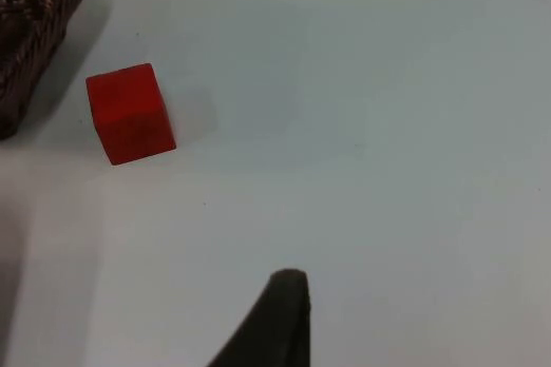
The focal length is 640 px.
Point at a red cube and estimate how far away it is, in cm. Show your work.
Location: (131, 113)
Edges: (117, 71), (141, 157)
Size in pixels = √((141 - 117)² + (157 - 71)²) = 89 px
Real size ≈ 6.7 cm
Distance = focal length × real size / size in pixels = 640 × 6.7 / 89 = 48.2 cm
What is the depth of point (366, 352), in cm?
39.1
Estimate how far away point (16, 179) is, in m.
0.479
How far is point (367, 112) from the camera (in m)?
0.518
